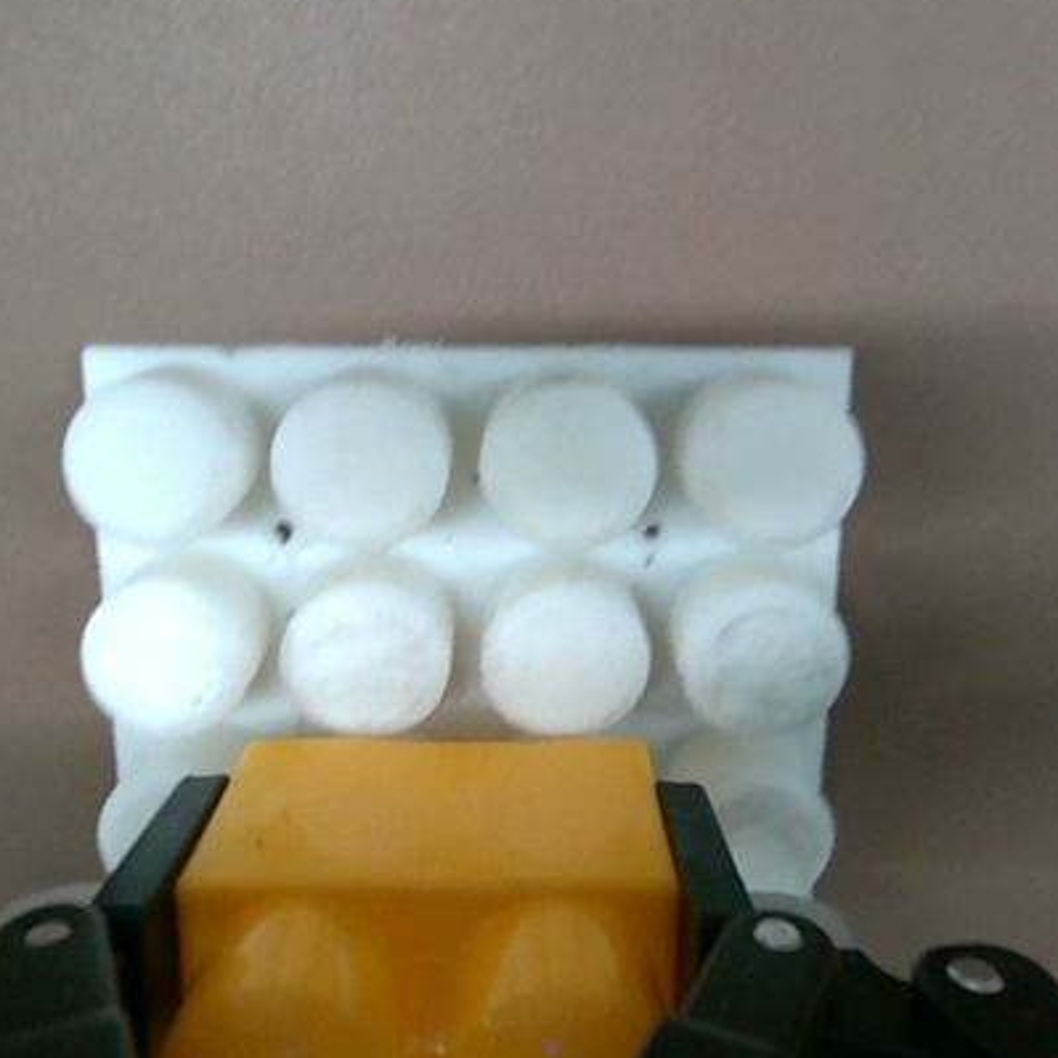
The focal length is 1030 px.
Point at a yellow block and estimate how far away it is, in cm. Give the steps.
Position in the image: (396, 902)
Endpoints: (178, 901), (677, 901)
Apparent span = 677 - 178 = 499 px
Actual span ≈ 6.0 cm
Depth = focal length * actual span / apparent span = 1030 * 6.0 / 499 = 12.4 cm
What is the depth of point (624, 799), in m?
0.141
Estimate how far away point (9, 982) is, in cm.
10.1
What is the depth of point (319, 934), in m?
0.120
